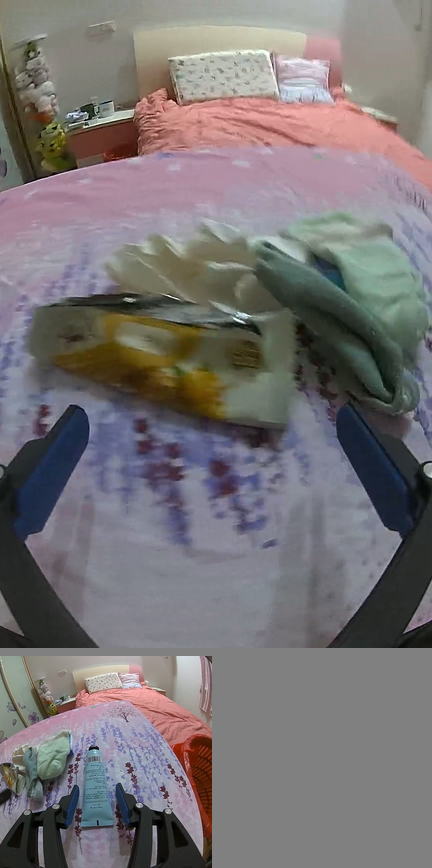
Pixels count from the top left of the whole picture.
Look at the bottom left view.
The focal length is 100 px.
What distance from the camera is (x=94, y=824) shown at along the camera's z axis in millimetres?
95

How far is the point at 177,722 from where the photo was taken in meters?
0.63

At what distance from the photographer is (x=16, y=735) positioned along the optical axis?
0.34 m

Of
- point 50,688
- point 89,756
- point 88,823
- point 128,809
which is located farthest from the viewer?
point 50,688

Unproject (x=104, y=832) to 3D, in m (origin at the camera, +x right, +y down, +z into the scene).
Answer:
(0.001, 0.078, 0.092)

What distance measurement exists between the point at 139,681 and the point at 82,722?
6.950 ft

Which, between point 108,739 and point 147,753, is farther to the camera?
point 108,739

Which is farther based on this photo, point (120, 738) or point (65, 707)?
point (65, 707)

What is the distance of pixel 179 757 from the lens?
0.545 ft

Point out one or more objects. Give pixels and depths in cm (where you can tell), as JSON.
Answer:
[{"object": "red bag", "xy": [208, 779]}, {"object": "light blue tube", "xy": [96, 783], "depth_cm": 11.8}, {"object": "coral cover", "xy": [147, 703], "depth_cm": 93.8}]

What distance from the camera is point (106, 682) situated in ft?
4.59

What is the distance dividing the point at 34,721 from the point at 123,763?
1945 millimetres

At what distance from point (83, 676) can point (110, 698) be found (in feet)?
2.93

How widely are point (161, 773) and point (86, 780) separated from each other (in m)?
0.10

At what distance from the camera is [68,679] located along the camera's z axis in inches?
54.18

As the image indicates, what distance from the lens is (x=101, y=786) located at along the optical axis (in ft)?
0.39

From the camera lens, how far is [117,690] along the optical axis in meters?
1.41

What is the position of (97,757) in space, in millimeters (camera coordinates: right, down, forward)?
(-12, -6, 143)
